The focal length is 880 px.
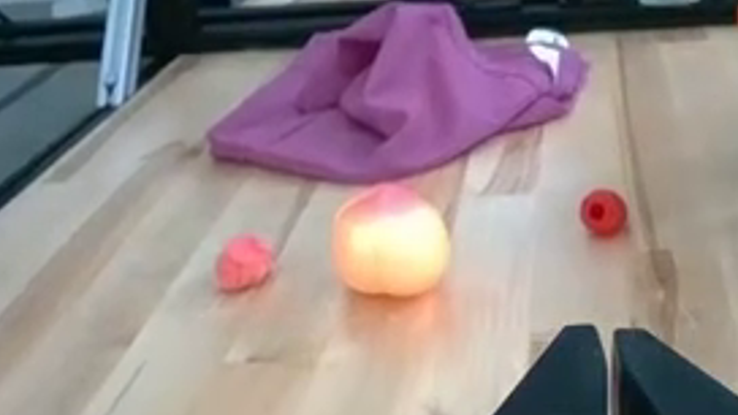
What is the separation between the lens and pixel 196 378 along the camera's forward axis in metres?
0.387

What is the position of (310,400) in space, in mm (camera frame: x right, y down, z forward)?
(-21, 76, 360)

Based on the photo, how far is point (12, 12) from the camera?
35.44 inches

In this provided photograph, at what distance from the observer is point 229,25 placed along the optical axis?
80.7 centimetres

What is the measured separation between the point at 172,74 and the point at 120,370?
0.408 metres

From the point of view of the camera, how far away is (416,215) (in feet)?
1.312

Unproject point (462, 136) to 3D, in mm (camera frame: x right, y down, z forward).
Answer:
(59, -43, 541)

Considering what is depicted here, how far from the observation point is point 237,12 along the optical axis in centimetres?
83.7

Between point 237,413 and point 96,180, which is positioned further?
point 96,180

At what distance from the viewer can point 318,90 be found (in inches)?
24.53

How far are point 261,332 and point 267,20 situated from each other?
0.463 m

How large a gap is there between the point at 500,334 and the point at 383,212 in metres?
0.076

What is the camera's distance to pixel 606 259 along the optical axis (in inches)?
16.26

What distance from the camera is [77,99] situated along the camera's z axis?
760 mm

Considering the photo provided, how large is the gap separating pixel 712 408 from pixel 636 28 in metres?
0.680

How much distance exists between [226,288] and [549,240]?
15.9cm

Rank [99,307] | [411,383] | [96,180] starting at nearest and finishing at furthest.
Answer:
[411,383] → [99,307] → [96,180]

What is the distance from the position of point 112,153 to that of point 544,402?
578mm

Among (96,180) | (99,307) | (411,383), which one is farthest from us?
(96,180)

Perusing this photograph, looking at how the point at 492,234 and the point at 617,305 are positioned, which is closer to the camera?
the point at 617,305

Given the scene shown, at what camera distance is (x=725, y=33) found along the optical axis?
2.207 feet

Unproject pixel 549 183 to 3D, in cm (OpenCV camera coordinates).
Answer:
(10.3, -1.4, 49.1)

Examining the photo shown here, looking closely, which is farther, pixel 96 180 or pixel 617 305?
pixel 96 180
